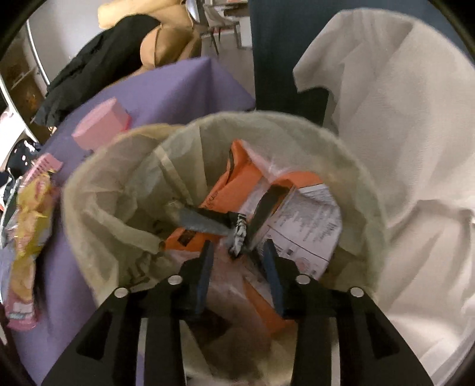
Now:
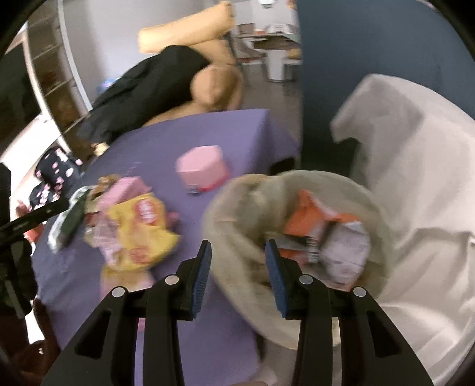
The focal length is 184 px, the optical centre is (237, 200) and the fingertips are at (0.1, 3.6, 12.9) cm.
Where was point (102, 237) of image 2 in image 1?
[12, 226]
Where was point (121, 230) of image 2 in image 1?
[20, 216]
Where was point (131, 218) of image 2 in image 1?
[29, 201]
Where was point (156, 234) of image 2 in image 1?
[33, 217]
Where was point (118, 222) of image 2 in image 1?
[20, 208]
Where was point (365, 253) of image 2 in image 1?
[334, 237]
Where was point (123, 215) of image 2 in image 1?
[25, 199]
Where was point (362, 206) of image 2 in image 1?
[328, 160]
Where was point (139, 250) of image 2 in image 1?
[26, 238]
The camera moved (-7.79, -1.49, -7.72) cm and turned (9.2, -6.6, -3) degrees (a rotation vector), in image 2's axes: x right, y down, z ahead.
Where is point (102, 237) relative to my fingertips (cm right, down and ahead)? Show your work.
Same point in image 1: (12, 226)
Lens distortion: too large to triangulate
Depth by eye ≈ 17.9 cm
Right of the camera ≈ -16.7 cm
Down from the camera ≈ 4.5 cm
Offset = (right, down, depth) - fingertips = (-16.7, 4.5, 17.9) - (0.1, 3.6, 12.9) = (-16.8, 0.9, 5.0) cm
Between the fingers? no
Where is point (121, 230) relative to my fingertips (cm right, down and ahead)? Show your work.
Same point in image 1: (20, 216)
Lens distortion: too large to triangulate
Depth by eye ≈ 18.2 cm
Right of the camera ≈ -13.5 cm
Down from the camera ≈ 3.5 cm
Offset = (right, down, depth) - fingertips = (-13.5, 3.5, 18.2) - (0.1, 3.6, 12.9) = (-13.6, -0.1, 5.3) cm
Between the fingers? no
